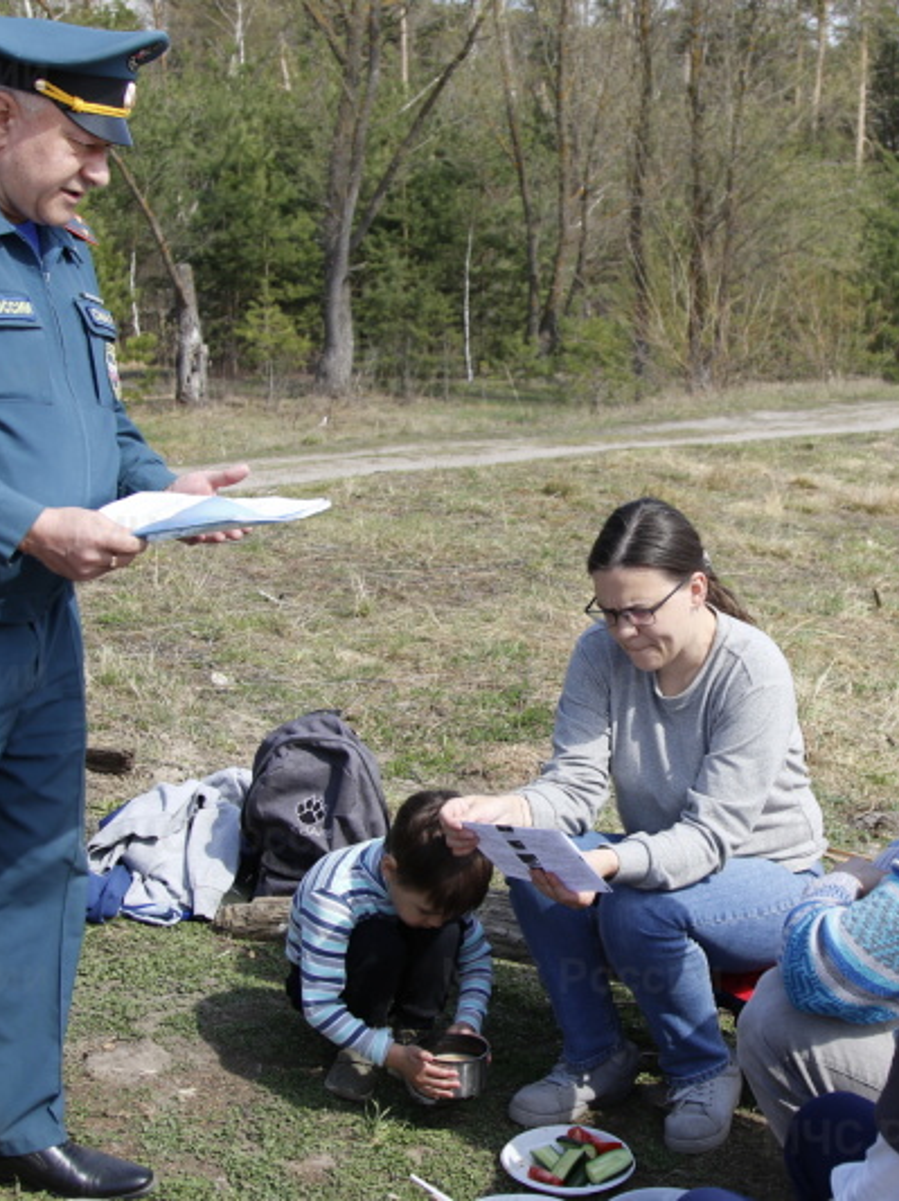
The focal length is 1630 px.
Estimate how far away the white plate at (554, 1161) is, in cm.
339.1
